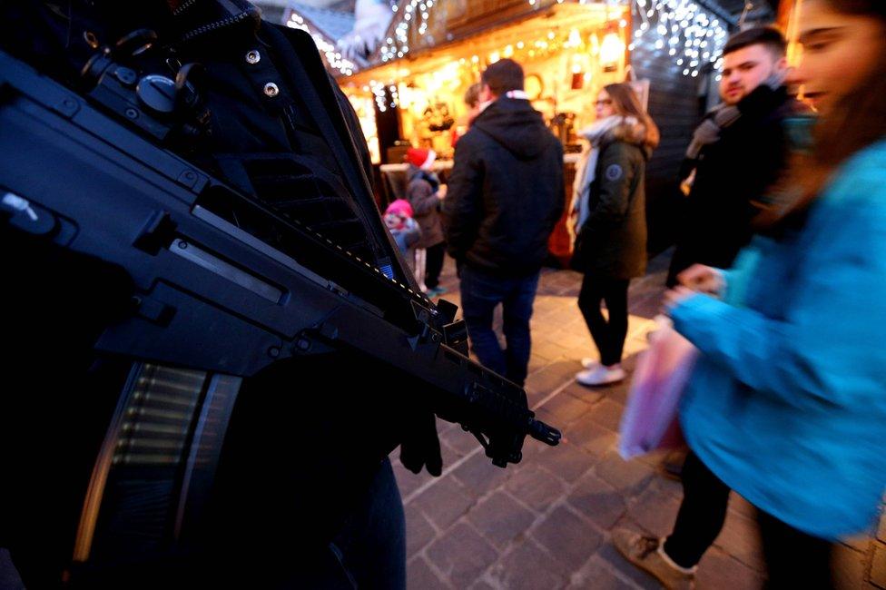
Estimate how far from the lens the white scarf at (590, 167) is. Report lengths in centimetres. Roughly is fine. 247 cm.
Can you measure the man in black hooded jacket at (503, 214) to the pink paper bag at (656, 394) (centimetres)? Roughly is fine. 117 cm.
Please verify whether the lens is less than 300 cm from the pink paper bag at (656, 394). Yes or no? Yes.
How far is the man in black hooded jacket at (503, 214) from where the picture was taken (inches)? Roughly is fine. 86 in.
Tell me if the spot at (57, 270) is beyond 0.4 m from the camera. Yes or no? Yes.
